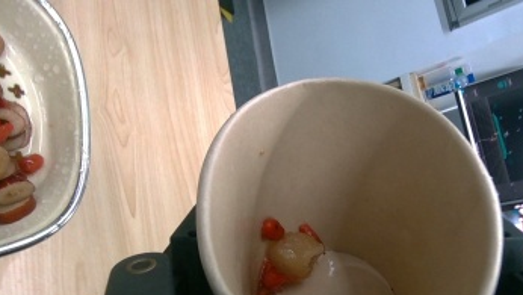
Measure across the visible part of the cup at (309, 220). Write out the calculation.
Real size ≈ 6.5 cm
Edges: (197, 220), (501, 220)
Size in pixels = 501 - 197 = 304 px
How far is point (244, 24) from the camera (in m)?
1.698
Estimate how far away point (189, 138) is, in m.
0.408
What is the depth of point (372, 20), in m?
1.437
